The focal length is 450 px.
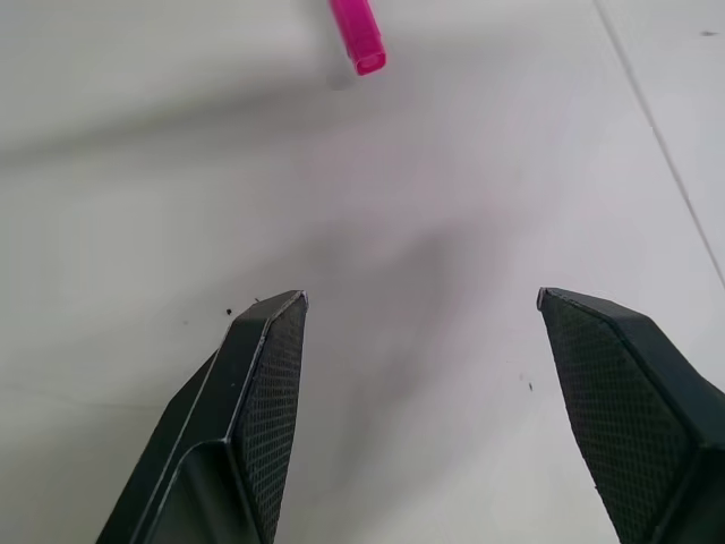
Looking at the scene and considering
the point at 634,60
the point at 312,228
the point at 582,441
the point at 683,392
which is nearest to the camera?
the point at 683,392

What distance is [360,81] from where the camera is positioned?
150 millimetres

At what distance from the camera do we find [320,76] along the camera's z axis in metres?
0.147

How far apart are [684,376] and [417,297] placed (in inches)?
3.28

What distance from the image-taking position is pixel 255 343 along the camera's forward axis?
0.071 m

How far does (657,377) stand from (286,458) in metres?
0.060

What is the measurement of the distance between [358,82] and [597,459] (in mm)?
127

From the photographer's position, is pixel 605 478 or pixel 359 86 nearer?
pixel 605 478

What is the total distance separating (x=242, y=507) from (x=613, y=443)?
0.059 m

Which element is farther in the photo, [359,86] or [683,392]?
[359,86]

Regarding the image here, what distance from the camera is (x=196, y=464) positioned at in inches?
2.26

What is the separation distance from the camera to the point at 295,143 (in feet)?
0.466

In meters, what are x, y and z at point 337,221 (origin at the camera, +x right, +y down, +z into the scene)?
(-0.006, -0.016, 0.140)

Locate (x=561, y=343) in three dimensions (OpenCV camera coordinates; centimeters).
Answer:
(4.3, 1.5, 9.3)

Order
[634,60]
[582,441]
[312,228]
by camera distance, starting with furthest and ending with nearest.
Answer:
1. [634,60]
2. [312,228]
3. [582,441]

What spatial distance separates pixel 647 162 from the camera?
0.657 ft

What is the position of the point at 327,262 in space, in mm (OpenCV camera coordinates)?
(-9, -3, 137)

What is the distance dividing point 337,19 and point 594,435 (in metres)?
0.133

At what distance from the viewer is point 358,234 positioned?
140mm

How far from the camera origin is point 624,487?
0.069 m

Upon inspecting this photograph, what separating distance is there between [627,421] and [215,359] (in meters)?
0.064

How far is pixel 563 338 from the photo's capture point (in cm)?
9.2

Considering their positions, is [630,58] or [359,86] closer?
[359,86]
